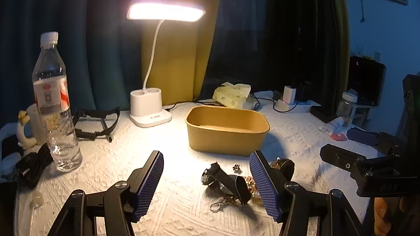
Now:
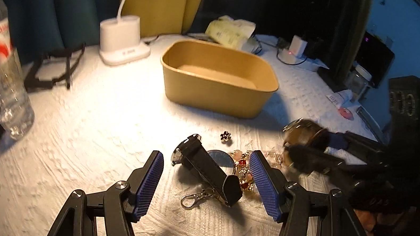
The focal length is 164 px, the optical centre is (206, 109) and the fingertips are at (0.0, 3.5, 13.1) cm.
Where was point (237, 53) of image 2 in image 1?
[239, 111]
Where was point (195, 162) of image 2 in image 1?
[217, 177]
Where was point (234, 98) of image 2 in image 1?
[239, 142]
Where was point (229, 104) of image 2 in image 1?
[237, 147]
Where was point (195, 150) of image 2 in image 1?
[216, 171]
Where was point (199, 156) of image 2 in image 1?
[219, 174]
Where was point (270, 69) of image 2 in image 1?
[263, 117]
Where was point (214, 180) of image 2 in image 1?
[230, 185]
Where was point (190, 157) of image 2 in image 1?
[213, 175]
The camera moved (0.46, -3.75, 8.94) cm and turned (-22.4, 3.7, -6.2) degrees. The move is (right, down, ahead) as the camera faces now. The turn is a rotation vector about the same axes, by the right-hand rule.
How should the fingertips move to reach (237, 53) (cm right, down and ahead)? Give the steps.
In image 1: (239, 111)
Lens distortion: small
With the camera's turn undone = (239, 111) rotated by (22.4, -3.7, 6.2) degrees = (233, 48)
Disparity in y = 48 − 53 = -5 px, too small to triangulate
Depth by eye ≈ 27.1 cm
Right of the camera ≈ 5.4 cm
Down from the camera ≈ -9.8 cm
From the fingertips = (right, down, depth) − fingertips = (5.4, -9.8, 27.1) − (0.0, 3.5, 13.1) = (5.4, -13.3, 14.0) cm
Between the fingers? no
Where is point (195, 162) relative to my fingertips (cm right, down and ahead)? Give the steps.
In image 1: (217, 177)
Lens distortion: small
With the camera's turn undone = (217, 177) rotated by (22.4, -3.7, 6.2) degrees = (202, 110)
Disparity in y = 110 − 162 = -52 px
Pixels from centre = 110 − 109 = 1 px
Depth = (focal length × move down − pixels from centre × move ahead) / disparity = (164 × (-3.75) − 1 × 8.94) / (-52) = (-615 − 8.94) / (-52) = -623.94 / (-52) = 12.0 cm
Right of the camera ≈ -0.8 cm
Down from the camera ≈ 4.1 cm
From the fingertips = (right, down, depth) − fingertips = (-0.8, 4.1, 12.0) − (0.0, 3.5, 13.1) = (-0.8, 0.6, -1.1) cm
Between the fingers? yes
